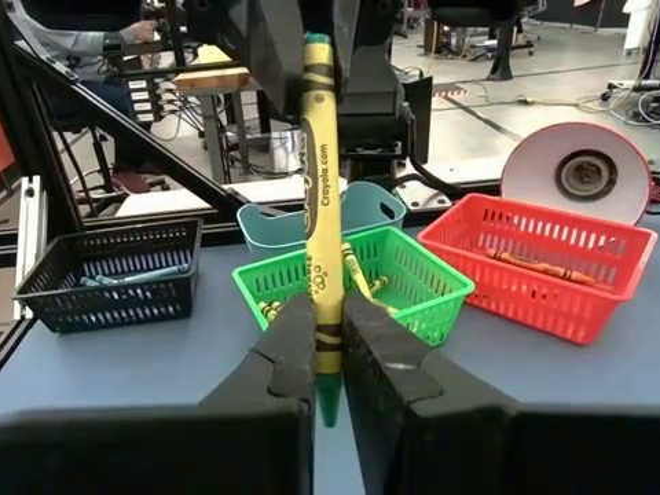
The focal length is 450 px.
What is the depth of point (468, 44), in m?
4.811
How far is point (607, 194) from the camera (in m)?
0.443
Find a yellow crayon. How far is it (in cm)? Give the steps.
Location: (319, 156)
Edge pixels: (314, 34), (330, 373)
Span in the image = sqrt((330 - 314)^2 + (373 - 34)^2) = 339 px
Actual span ≈ 8.0 cm
Distance from the camera = focal length * actual span / span in the image = 450 * 8.0 / 339 = 10.6 cm
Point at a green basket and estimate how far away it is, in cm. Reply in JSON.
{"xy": [414, 266], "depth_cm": 37.5}
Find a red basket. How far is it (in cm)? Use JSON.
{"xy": [601, 248], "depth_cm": 37.9}
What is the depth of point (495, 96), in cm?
384.7
